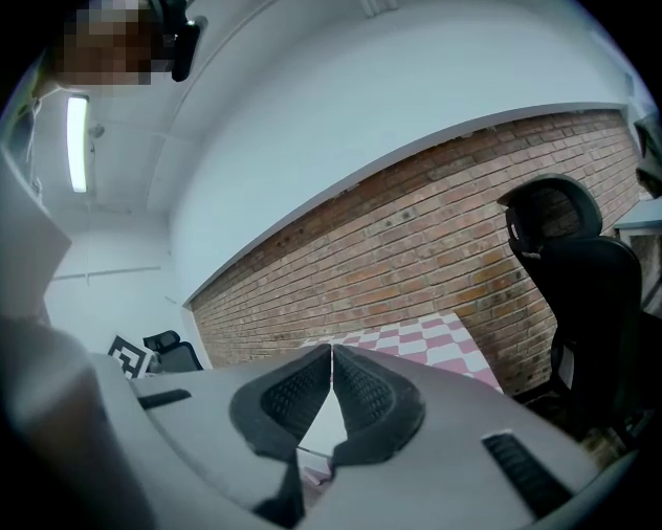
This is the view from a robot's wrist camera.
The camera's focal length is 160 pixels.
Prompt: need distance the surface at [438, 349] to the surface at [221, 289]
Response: approximately 1743 mm

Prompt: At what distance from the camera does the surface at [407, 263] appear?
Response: approximately 645 mm

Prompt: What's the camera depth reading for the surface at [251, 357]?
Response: approximately 1255 mm

